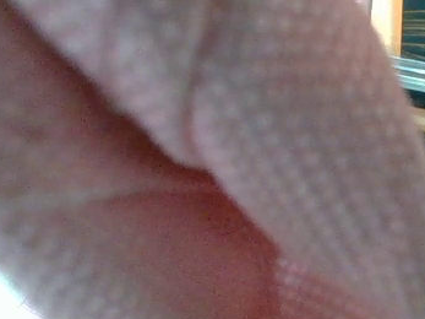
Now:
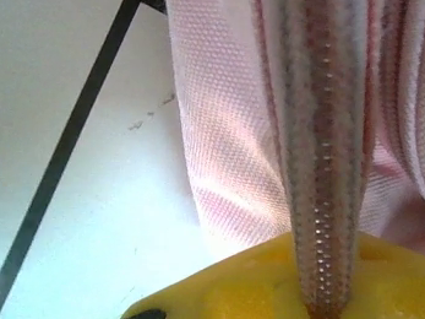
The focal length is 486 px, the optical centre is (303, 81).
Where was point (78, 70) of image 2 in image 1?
out of view
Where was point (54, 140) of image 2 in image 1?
out of view
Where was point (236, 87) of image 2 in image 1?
out of view
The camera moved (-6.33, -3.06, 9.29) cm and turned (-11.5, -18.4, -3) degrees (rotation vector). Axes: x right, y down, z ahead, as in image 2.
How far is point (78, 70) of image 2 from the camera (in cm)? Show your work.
Match in image 1: out of view, so can't triangulate
Estimated depth ≈ 8.8 cm
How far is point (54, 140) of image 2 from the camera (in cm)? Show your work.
Match in image 1: out of view, so can't triangulate
Estimated depth ≈ 8.9 cm
